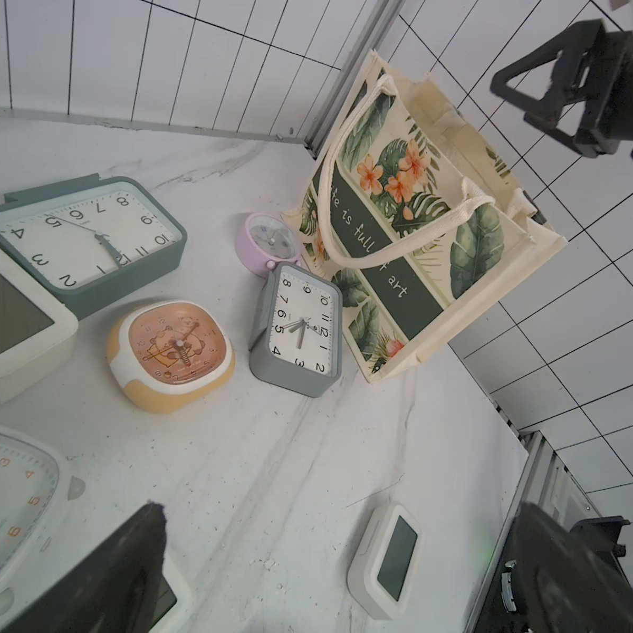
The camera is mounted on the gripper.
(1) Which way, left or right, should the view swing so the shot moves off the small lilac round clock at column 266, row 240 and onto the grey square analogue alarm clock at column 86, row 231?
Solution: Left
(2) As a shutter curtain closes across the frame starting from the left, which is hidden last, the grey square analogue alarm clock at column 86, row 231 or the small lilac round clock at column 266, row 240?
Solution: The small lilac round clock
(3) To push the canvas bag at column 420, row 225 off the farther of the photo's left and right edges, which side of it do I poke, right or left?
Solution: Right
